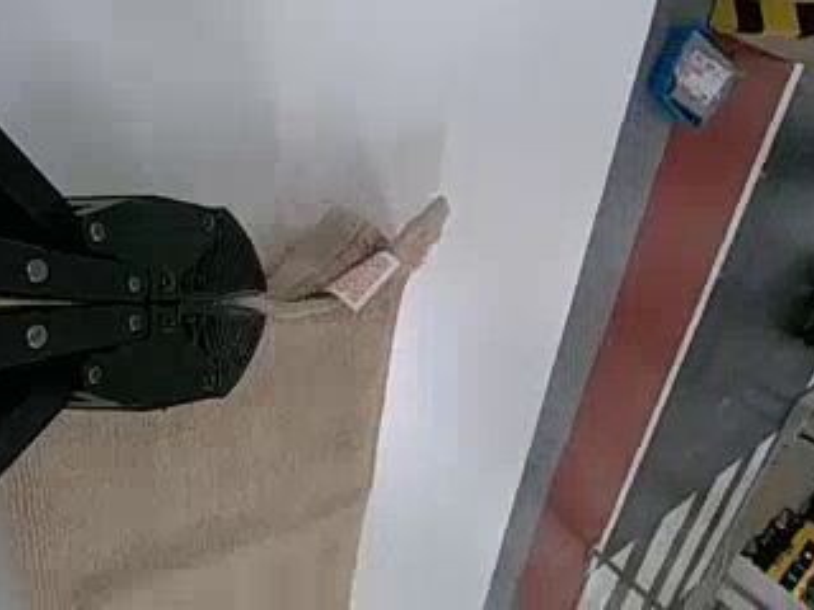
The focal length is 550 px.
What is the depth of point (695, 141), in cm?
209.8
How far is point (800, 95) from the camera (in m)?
2.53
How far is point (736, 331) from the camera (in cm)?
339.9
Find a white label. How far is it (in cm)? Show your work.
Position in the image: (365, 280)
Edges: (342, 299), (389, 252)
Span in the image = sqrt((389 - 342)^2 + (299 - 252)^2) = 66 px
Actual span ≈ 3.4 cm
Distance from the camera = focal length * actual span / span in the image = 550 * 3.4 / 66 = 28.3 cm
